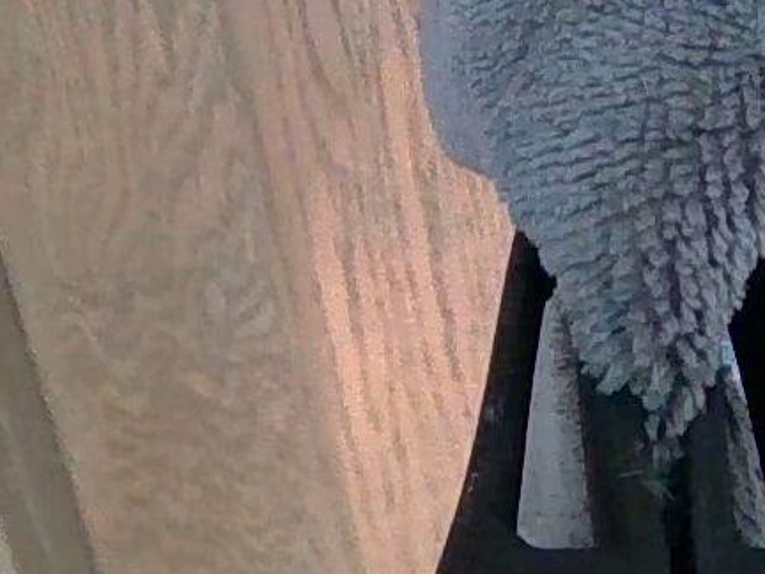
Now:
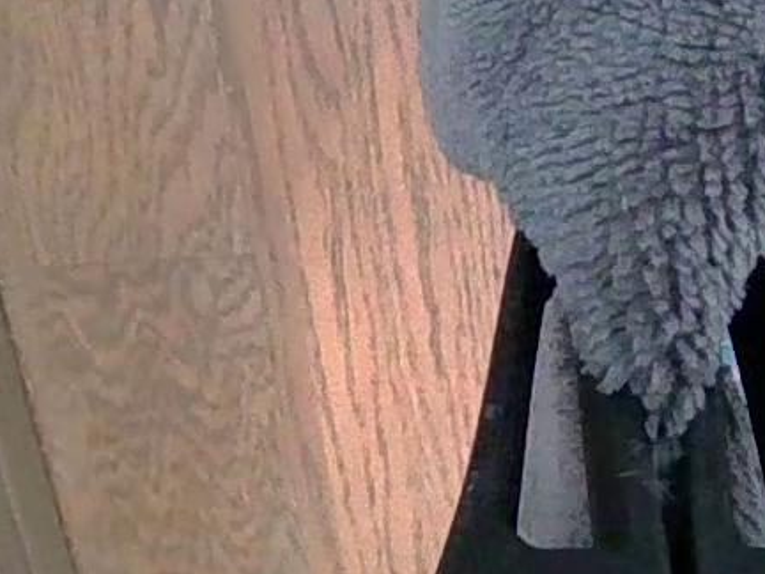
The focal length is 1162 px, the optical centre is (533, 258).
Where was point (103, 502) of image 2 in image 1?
[123, 511]
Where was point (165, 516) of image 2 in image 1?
[185, 524]
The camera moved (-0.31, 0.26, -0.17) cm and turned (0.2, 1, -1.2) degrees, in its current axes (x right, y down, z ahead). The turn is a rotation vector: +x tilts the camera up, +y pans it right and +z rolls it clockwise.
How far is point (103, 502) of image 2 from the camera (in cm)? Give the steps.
Same point in image 1: (123, 511)
Lens distortion: small
Without the rotation = (123, 511) rotated by (-0.2, -1, 1.2) degrees = (94, 508)
Disparity in x = 94 − 103 = -9 px, too small to triangulate
Depth ≈ 54.5 cm
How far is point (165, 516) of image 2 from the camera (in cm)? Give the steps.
Same point in image 1: (185, 524)
Lens distortion: small
Without the rotation = (185, 524) rotated by (-0.2, -1, 1.2) degrees = (157, 522)
Disparity in x = 157 − 165 = -8 px, too small to triangulate
Depth ≈ 54.8 cm
